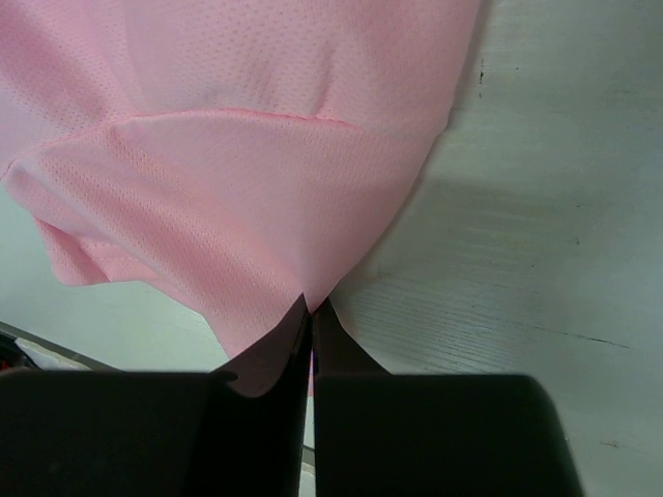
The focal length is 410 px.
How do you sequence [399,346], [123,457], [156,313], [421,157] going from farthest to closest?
1. [156,313]
2. [399,346]
3. [421,157]
4. [123,457]

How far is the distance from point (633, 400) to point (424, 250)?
0.076 m

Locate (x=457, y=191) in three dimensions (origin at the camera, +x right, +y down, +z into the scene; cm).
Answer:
(3.0, -1.5, 9.7)

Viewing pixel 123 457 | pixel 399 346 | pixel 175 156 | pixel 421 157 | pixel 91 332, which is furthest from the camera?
pixel 91 332

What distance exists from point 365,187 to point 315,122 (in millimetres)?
20

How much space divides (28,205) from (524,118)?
0.589 feet

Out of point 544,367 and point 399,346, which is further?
point 399,346

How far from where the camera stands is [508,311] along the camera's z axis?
0.115 metres

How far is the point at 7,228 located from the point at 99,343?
10.6 cm

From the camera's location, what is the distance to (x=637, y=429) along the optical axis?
0.407 feet

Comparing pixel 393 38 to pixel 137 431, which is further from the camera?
pixel 393 38

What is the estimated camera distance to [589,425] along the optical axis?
0.432ft

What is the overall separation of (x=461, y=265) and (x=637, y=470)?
0.333 feet

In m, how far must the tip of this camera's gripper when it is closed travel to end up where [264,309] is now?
0.019

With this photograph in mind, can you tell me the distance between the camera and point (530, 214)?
93 mm

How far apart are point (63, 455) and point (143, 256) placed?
0.133 metres

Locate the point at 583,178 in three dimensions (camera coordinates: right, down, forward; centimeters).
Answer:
(5.2, -1.6, 8.3)

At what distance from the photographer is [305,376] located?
0.247ft

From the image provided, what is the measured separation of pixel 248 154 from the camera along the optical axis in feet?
0.362

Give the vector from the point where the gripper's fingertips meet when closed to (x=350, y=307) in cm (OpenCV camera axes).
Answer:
(1.3, 0.2, -0.6)

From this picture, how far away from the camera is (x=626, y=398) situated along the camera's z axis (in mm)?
118

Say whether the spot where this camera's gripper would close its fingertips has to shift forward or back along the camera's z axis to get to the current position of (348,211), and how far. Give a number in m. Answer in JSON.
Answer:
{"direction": "back", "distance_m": 0.040}

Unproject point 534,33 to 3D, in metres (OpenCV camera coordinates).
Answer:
(0.036, -0.039, 0.071)

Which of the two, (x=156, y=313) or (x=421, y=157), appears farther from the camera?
(x=156, y=313)

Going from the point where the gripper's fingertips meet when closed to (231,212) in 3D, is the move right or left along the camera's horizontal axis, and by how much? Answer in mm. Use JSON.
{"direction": "left", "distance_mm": 26}

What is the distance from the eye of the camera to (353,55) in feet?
0.277

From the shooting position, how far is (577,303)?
0.104 meters
